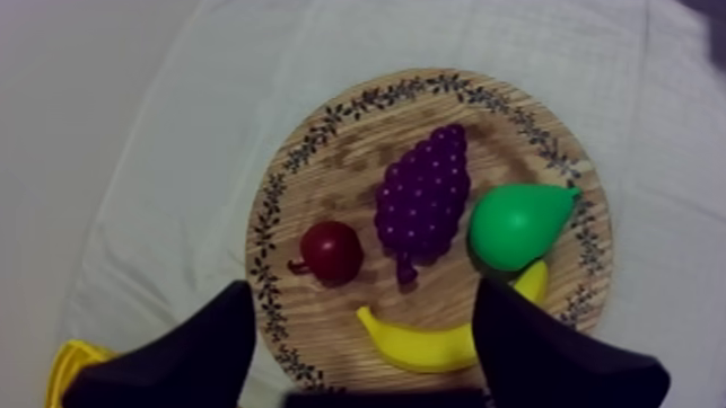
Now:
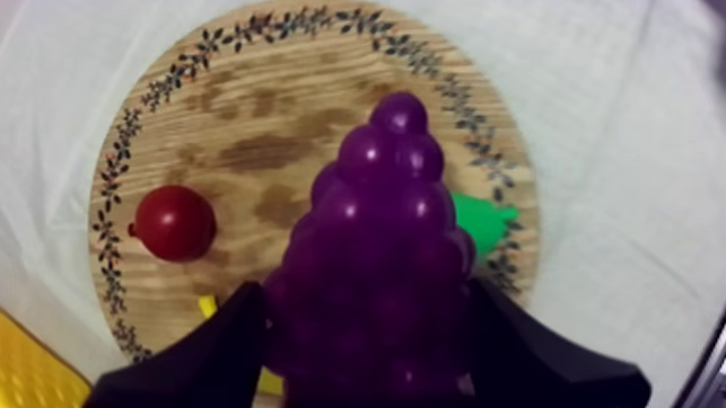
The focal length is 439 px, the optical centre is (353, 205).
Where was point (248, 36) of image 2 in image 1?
[364, 107]
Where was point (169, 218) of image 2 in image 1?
[329, 244]
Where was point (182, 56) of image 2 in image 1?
[312, 129]
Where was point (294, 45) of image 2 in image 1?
[400, 108]
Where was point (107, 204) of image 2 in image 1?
[263, 251]
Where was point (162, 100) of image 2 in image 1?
[301, 164]
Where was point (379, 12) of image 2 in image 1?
[457, 74]
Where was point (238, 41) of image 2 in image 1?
[356, 111]
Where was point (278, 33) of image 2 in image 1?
[386, 101]
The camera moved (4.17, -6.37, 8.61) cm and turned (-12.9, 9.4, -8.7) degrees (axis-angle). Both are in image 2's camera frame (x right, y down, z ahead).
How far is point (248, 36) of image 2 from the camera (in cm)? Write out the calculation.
Match in image 1: (364, 107)
Lens distortion: too large to triangulate
Depth by eye ≈ 29.1 cm
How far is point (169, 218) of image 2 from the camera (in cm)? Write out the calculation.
Match in image 1: (329, 244)
Lens distortion: too large to triangulate
Depth by eye ≈ 25.5 cm
